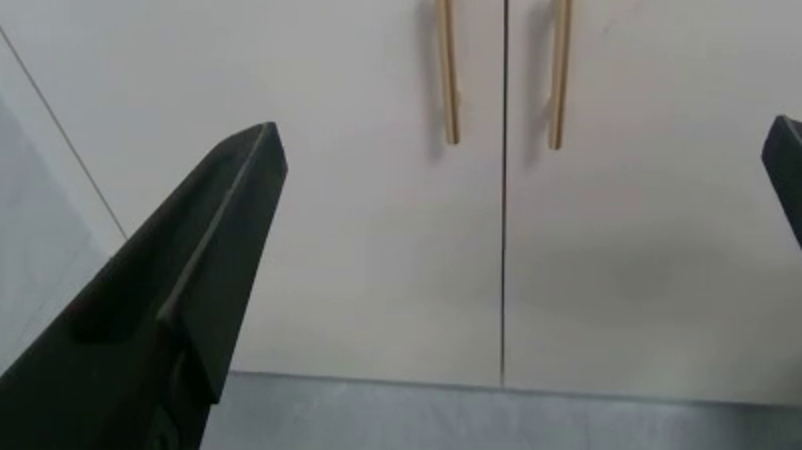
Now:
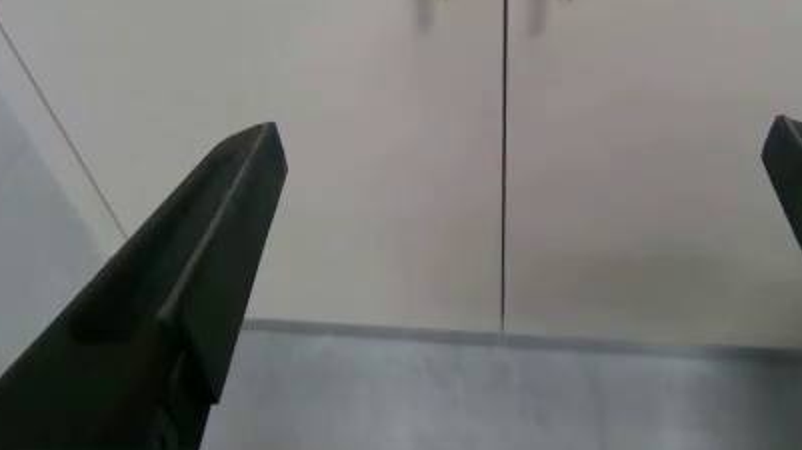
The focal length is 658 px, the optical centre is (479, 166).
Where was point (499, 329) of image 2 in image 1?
[498, 383]
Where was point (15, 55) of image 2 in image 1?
[75, 163]
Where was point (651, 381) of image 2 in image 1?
[636, 424]
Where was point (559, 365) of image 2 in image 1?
[552, 409]
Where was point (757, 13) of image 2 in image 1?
[716, 157]
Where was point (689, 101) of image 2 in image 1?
[661, 218]
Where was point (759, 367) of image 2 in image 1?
[734, 411]
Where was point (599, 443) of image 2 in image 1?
out of view
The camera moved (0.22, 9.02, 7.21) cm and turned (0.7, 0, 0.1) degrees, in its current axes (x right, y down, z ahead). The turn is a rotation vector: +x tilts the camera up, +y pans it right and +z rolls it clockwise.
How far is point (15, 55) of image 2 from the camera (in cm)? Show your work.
In image 1: (75, 163)
Lens distortion: small
Corrected for the turn = (75, 163) rotated by (-0.7, 0, -0.1) degrees = (75, 172)
Parallax in y = 172 − 55 = 117 px
Pixels from centre = 172 − 166 = 6 px
Depth = (focal length × move down − pixels from centre × move ahead) / parallax = (658 × 9.02 − 6 × 7.21) / 117 = (5935.16 − 43.26) / 117 = 5891.9 / 117 = 50.4 cm
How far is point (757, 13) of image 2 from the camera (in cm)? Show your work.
In image 1: (716, 157)
Lens distortion: small
Corrected for the turn = (716, 157) rotated by (-0.7, 0, -0.1) degrees = (716, 165)
Parallax in y = 165 − 13 = 152 px
Pixels from centre = 165 − 166 = -1 px
Depth = (focal length × move down − pixels from centre × move ahead) / parallax = (658 × 9.02 − (-1) × 7.21) / 152 = (5935.16 − (-7.21)) / 152 = 5942.37 / 152 = 39.1 cm
